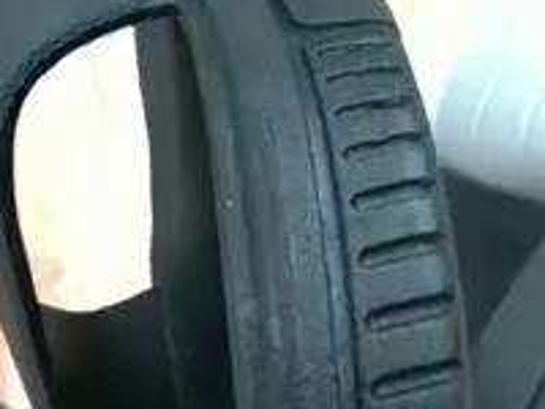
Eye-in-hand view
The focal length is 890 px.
(1) What's the camera's distance to the surface at 472,50 in m?
Solution: about 0.378 m
(2) For the surface at 396,404 and the surface at 450,50, which is farther from the camera?
Solution: the surface at 450,50
(3) Let me know the depth of the surface at 320,14. [m]
Solution: about 0.090 m
(4) So how far away from us is the surface at 290,339 in this picture in m?
Solution: about 0.077 m
(5) How far is the surface at 320,14 from the surface at 450,50 in m?
Solution: about 0.436 m
(6) What's the spatial distance between the surface at 295,66 and the surface at 472,50 in m?
Solution: about 0.307 m
